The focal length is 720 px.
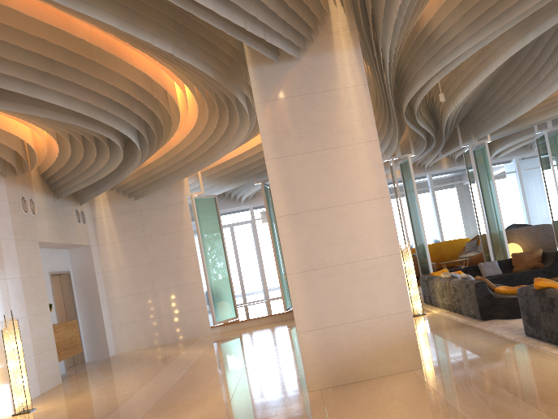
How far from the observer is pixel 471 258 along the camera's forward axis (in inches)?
799

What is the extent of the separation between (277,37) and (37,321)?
7.77m

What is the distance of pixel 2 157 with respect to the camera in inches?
449

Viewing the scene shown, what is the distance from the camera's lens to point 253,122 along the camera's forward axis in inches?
450

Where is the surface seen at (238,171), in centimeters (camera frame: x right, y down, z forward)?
(-98, -91, 1761)

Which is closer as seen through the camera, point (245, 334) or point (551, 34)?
point (551, 34)

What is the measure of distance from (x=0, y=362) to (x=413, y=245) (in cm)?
1650

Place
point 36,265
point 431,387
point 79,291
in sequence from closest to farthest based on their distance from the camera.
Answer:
point 431,387, point 36,265, point 79,291

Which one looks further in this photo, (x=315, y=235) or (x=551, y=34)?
(x=551, y=34)

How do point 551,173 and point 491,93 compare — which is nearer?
point 491,93

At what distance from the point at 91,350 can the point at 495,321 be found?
10253mm

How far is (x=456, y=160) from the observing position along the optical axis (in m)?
23.3

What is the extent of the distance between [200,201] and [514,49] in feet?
33.8

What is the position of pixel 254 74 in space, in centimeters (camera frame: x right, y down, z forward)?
(-26, -146, 783)

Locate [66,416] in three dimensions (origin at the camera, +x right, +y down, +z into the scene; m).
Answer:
(-2.66, 2.60, 9.32)

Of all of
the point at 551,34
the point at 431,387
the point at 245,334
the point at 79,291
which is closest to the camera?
the point at 431,387

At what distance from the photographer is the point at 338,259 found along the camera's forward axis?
7670mm

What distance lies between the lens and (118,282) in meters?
17.6

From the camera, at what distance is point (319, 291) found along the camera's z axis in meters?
7.65

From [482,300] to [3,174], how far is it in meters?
7.95

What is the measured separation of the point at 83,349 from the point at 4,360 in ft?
18.9

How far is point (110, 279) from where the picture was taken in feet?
57.6

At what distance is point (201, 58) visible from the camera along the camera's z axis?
7465mm
